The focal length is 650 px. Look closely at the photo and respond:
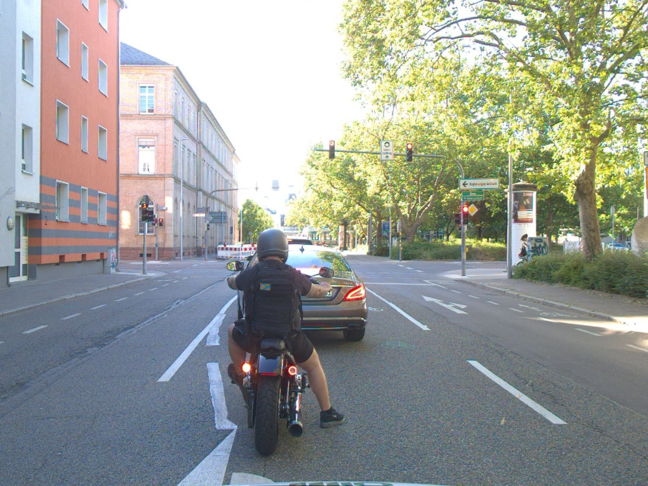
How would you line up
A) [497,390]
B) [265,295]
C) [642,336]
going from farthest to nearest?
[642,336], [497,390], [265,295]

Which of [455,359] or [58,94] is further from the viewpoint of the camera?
[58,94]

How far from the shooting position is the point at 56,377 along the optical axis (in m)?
7.49

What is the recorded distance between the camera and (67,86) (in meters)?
24.0

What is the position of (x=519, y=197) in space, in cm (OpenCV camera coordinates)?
(960, -212, 3236)

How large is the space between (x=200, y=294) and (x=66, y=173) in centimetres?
851

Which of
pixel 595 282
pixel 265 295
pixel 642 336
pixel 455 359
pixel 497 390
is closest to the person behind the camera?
pixel 265 295

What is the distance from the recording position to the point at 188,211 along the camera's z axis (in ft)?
180

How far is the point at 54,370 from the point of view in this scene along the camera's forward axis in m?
7.92

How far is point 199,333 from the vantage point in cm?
1099

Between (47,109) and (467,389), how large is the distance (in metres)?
19.4

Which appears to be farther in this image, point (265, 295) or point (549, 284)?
point (549, 284)

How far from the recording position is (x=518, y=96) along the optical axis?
85.1 feet

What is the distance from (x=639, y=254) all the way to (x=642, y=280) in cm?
152

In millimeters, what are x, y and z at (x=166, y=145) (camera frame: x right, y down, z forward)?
(-11610, -6865, 47767)

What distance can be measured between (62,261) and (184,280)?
4.61 metres

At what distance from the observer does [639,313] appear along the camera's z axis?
1434cm

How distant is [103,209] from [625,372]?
25252mm

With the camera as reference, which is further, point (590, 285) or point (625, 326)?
point (590, 285)

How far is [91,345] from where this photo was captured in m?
9.84

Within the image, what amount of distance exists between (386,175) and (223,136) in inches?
1128

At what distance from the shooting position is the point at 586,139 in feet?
66.5

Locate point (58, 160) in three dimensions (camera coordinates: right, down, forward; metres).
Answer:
(-9.48, -2.81, 23.05)
